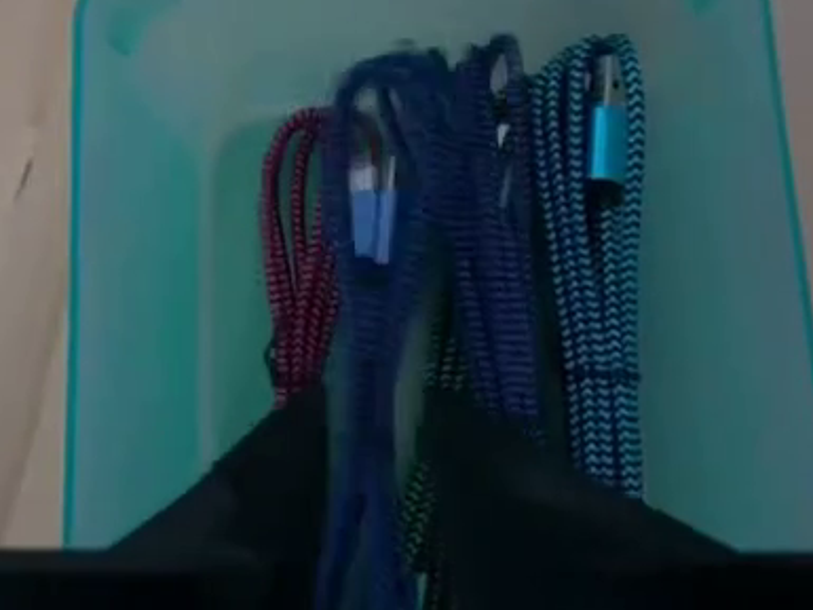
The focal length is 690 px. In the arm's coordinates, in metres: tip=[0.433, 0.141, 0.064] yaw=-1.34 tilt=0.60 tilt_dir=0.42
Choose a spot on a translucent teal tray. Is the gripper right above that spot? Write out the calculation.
Translucent teal tray: pixel (229, 13)
Going straight down, the gripper lands at: (394, 434)
Error right in the image ≈ -0.044 m
Error up in the image ≈ 0.115 m
Image right, in the arm's axes = (cos(yaw), sin(yaw)) = (cos(-1.34), sin(-1.34)) = (0.229, -0.973)
Image up, in the arm's axes = (-sin(yaw), cos(yaw)) = (0.973, 0.229)
Move = error right × image right + error up × image up = -0.044 × (0.229, -0.973) + 0.115 × (0.973, 0.229) = (0.102, 0.069) m
Goal = tip + move = (0.433, 0.141) + (0.102, 0.069) = (0.535, 0.210) m
Length of the move = √(0.102² + 0.069²) = 0.123 m
Lined up (within 0.02 m)? 0.123 ≥ 0.02, so no
